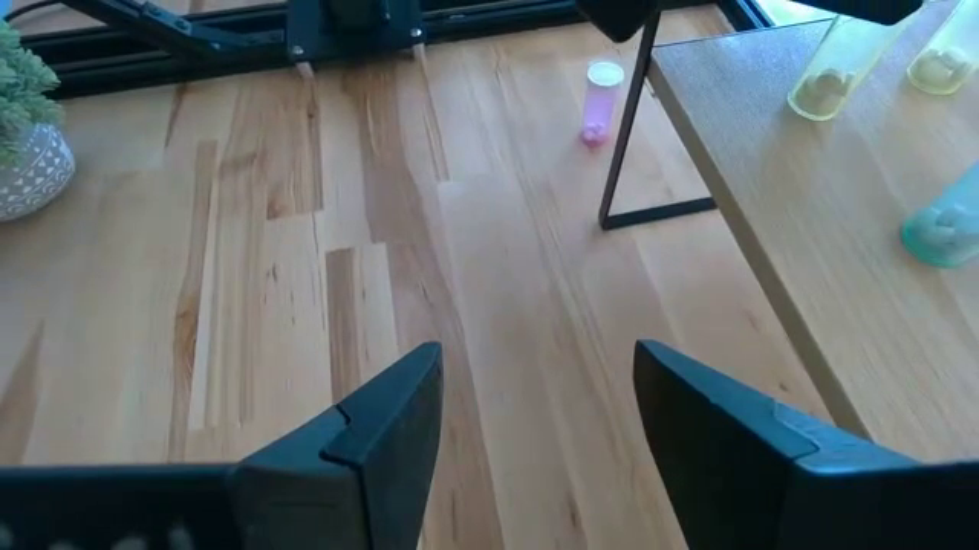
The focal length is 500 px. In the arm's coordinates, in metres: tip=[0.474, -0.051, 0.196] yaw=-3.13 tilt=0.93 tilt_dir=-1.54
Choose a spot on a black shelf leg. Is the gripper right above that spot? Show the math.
Black shelf leg: pixel (661, 213)
Going straight down, the gripper lands at: (530, 503)
Error right in the image ≈ 0.103 m
Error up in the image ≈ 0.198 m
Image right, in the arm's axes = (cos(yaw), sin(yaw)) = (cos(-3.13), sin(-3.13)) = (-1.000, -0.012)
Image up, in the arm's axes = (-sin(yaw), cos(yaw)) = (0.012, -1.000)
Move = error right × image right + error up × image up = 0.103 × (-1.000, -0.012) + 0.198 × (0.012, -1.000) = (-0.101, -0.199) m
Goal = tip + move = (0.474, -0.051) + (-0.101, -0.199) = (0.373, -0.250) m
Distance to move = √((-0.101)² + (-0.199)²) = 0.223 m
Lined up (within 0.02 m)? 0.223 ≥ 0.02, so no
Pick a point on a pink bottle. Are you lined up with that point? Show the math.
Pink bottle: pixel (606, 75)
Going straight down, the gripper lands at: (530, 503)
Error right in the image ≈ 0.062 m
Error up in the image ≈ 0.276 m
Image right, in the arm's axes = (cos(yaw), sin(yaw)) = (cos(-3.13), sin(-3.13)) = (-1.000, -0.012)
Image up, in the arm's axes = (-sin(yaw), cos(yaw)) = (0.012, -1.000)
Move = error right × image right + error up × image up = 0.062 × (-1.000, -0.012) + 0.276 × (0.012, -1.000) = (-0.059, -0.277) m
Goal = tip + move = (0.474, -0.051) + (-0.059, -0.277) = (0.415, -0.328) m
Distance to move = √((-0.059)² + (-0.277)²) = 0.283 m
Lined up (within 0.02 m)? 0.283 ≥ 0.02, so no
